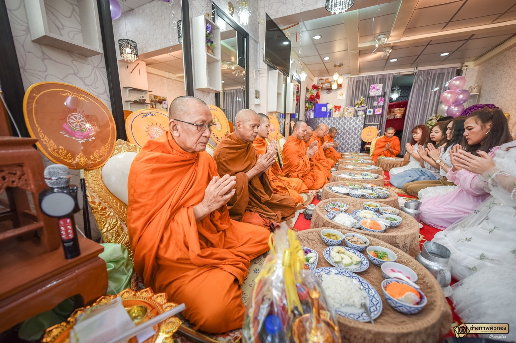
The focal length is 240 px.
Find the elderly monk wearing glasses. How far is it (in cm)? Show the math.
Location: (189, 222)
Edges: (170, 104), (214, 331)
Apparent size = sqrt((214 - 170)^2 + (331 - 104)^2) = 231 px
Real size ≈ 96.7 cm
Distance = focal length * real size / apparent size = 240 * 96.7 / 231 = 100.5 cm
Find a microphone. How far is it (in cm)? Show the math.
Location: (62, 205)
Edges: (53, 164), (72, 258)
Apparent size = sqrt((72 - 53)^2 + (258 - 164)^2) = 96 px
Real size ≈ 25.5 cm
Distance = focal length * real size / apparent size = 240 * 25.5 / 96 = 63.8 cm
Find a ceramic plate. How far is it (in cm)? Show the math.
Location: (368, 290)
Edges: (323, 266), (377, 317)
Apparent size = sqrt((377 - 323)^2 + (317 - 266)^2) = 74 px
Real size ≈ 22.2 cm
Distance = focal length * real size / apparent size = 240 * 22.2 / 74 = 72.0 cm
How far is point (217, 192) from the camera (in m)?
1.024
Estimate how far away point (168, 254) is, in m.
0.940
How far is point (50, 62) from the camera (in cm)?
109.2
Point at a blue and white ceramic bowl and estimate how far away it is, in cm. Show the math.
Location: (402, 304)
Edges: (382, 286), (420, 310)
Apparent size = sqrt((420 - 382)^2 + (310 - 286)^2) = 45 px
Real size ≈ 13.1 cm
Distance = focal length * real size / apparent size = 240 * 13.1 / 45 = 69.9 cm
